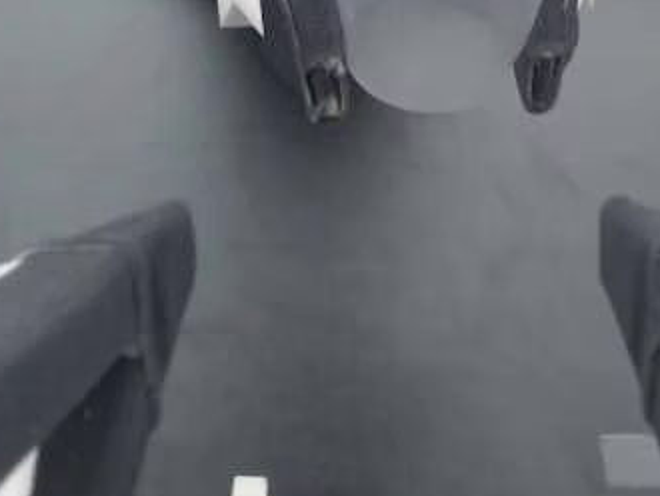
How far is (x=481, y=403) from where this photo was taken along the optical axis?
31.9 centimetres

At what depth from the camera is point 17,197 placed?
0.376 meters

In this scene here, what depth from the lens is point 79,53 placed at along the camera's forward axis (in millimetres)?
437

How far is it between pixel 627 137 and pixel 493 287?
0.296 ft

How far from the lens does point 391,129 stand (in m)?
0.408

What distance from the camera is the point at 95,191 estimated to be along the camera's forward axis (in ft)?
1.246

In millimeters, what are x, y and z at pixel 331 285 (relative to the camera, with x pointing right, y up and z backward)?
(0, -10, -351)

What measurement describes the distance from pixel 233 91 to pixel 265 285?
0.314ft

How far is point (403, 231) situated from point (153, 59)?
4.72 inches

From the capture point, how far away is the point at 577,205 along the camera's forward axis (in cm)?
38.1

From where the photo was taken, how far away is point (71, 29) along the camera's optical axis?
44.8 centimetres

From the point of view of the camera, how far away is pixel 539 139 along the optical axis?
0.407 metres

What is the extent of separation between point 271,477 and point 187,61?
0.181 metres

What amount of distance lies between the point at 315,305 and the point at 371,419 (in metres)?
0.043

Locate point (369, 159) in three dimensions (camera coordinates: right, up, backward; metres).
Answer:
(0.012, 0.028, -0.396)

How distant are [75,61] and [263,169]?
8.6 cm

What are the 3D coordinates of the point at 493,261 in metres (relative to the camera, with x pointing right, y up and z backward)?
(0.046, -0.004, -0.360)

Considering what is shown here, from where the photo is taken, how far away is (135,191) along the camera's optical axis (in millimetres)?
380
